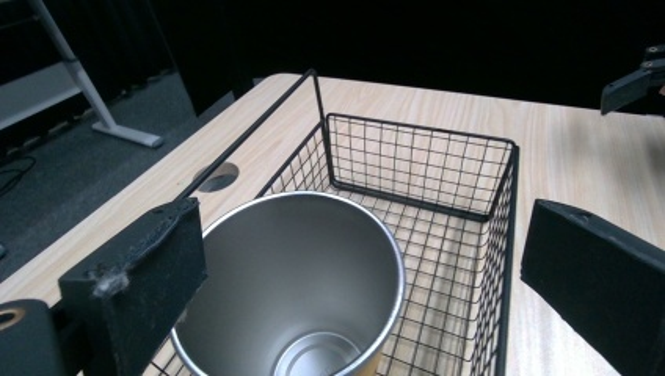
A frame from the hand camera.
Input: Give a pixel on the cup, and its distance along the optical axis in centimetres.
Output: x=298, y=289, 19.4 cm
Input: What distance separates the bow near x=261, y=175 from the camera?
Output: I'd need a view that shows the bow, and this one doesn't.
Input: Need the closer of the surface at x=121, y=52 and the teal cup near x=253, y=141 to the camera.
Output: This photo doesn't show any teal cup.
